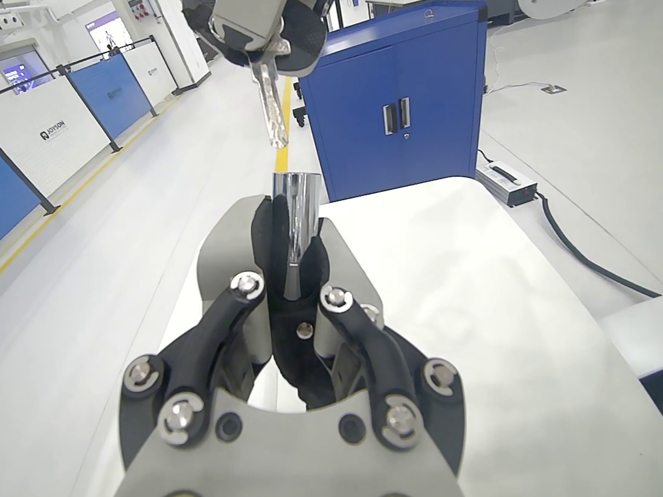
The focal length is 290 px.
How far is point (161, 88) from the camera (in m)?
5.126
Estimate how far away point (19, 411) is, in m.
1.166
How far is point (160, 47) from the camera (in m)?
5.136
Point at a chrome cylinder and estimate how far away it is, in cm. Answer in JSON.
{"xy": [297, 191], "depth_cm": 11.1}
